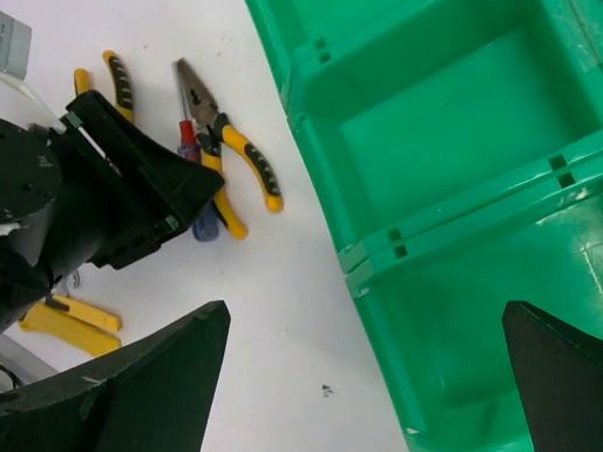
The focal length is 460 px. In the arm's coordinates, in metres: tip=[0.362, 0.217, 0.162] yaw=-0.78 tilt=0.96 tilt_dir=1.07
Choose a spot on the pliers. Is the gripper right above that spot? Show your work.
Pliers: pixel (215, 127)
Where the gripper would land: (461, 289)
Gap right in the picture ≈ -0.192 m
Gap up in the picture ≈ 0.130 m
Picture right, in the arm's axes = (cos(yaw), sin(yaw)) = (cos(-0.78), sin(-0.78)) = (0.711, -0.703)
Picture up, in the arm's axes = (-sin(yaw), cos(yaw)) = (0.703, 0.711)
Move = gap right × picture right + gap up × picture up = -0.192 × (0.711, -0.703) + 0.130 × (0.703, 0.711) = (-0.045, 0.227) m
New position = tip + move = (0.362, 0.217) + (-0.045, 0.227) = (0.317, 0.444) m
Length of the move = √((-0.045)² + 0.227²) = 0.231 m
Lined up (within 0.02 m)? 0.231 ≥ 0.02, so no
